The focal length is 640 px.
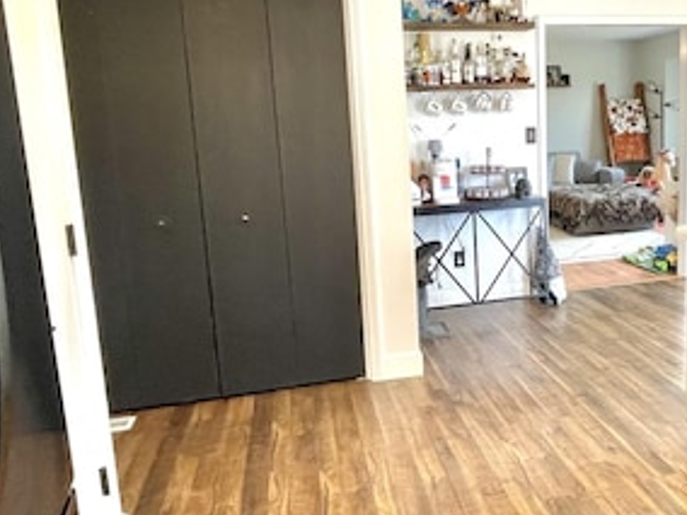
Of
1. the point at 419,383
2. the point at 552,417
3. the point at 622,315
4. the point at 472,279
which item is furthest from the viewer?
the point at 472,279

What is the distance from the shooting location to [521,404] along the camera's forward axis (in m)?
2.93

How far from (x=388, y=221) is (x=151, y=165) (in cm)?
112

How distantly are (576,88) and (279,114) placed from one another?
659 cm

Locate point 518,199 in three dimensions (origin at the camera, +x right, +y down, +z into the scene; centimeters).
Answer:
(123, -40, 421)

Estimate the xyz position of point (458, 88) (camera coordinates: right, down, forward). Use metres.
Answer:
(0.81, -1.17, 4.23)

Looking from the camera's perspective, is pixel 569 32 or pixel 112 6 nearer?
pixel 112 6

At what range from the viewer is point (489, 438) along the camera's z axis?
105 inches

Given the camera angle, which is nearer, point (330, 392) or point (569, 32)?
point (330, 392)

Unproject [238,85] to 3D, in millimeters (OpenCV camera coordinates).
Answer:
(-452, -806, 3051)

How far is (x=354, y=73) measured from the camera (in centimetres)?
303

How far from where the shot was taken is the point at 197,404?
3353 mm

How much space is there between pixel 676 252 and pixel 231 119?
12.4ft

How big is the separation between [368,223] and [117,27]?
4.63 feet

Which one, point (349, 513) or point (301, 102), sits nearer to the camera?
point (349, 513)

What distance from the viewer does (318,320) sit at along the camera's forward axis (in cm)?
335

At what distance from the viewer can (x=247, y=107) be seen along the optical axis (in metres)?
3.08

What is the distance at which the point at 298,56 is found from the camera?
3.04m

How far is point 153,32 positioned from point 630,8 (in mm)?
3354

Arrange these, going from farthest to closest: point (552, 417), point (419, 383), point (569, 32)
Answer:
point (569, 32) > point (419, 383) > point (552, 417)

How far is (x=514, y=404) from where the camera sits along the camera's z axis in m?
2.94

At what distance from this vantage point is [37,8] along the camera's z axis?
1.94 metres

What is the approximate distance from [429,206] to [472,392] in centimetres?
141
